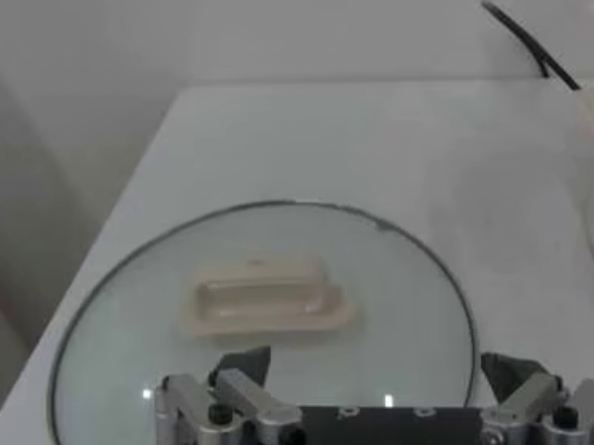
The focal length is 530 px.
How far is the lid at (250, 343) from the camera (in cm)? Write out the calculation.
Actual span ~ 28.6 cm
Opposite edges: (51, 425), (443, 265)
Apparent span = sqrt((443 - 51)**2 + (425 - 265)**2) = 423 px
Distance from the camera = focal length * actual span / apparent span = 530 * 28.6 / 423 = 35.8 cm
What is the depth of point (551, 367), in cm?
34.7
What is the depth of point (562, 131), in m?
0.559
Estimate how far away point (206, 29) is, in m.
0.601
